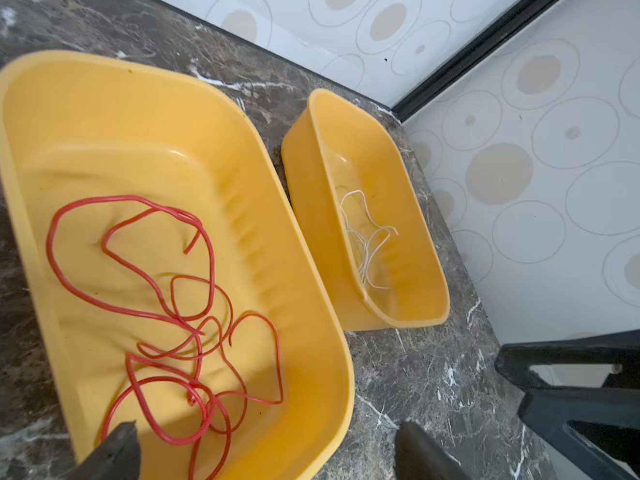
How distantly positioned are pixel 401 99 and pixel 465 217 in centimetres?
26.7

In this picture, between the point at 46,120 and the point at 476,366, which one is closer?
the point at 46,120

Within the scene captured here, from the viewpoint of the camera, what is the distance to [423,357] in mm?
418

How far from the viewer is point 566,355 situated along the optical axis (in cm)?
18.5

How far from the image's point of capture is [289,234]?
239 mm

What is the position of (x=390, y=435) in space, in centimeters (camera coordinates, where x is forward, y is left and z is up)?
(32.0, -6.5, -17.6)

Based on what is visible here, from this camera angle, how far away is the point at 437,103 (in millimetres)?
737

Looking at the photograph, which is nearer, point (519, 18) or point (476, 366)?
point (476, 366)

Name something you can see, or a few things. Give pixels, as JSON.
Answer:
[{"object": "red cable", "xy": [159, 313]}]

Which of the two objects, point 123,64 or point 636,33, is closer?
point 123,64

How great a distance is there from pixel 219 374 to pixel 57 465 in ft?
0.322

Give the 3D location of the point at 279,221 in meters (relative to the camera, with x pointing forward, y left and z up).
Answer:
(0.242, 0.032, 0.013)

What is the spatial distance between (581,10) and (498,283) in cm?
42.6

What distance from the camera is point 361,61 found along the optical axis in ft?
1.954

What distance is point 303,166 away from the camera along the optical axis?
1.083ft

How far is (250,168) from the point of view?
0.252 metres

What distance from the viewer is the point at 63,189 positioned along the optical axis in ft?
0.601

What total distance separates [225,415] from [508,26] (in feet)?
2.385
